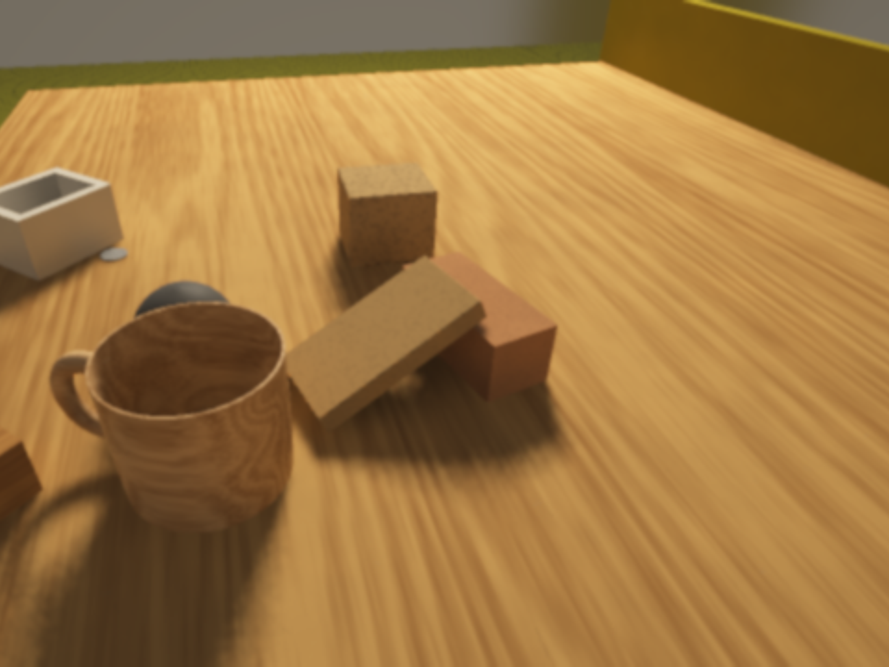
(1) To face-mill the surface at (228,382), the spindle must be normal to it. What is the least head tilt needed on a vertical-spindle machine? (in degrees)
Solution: 89°
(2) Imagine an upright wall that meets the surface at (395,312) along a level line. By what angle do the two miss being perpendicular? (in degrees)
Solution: 24°
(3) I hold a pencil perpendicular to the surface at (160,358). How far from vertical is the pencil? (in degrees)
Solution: 90°
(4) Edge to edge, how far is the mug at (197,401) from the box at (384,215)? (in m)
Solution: 0.160m
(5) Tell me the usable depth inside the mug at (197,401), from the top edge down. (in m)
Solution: 0.063m
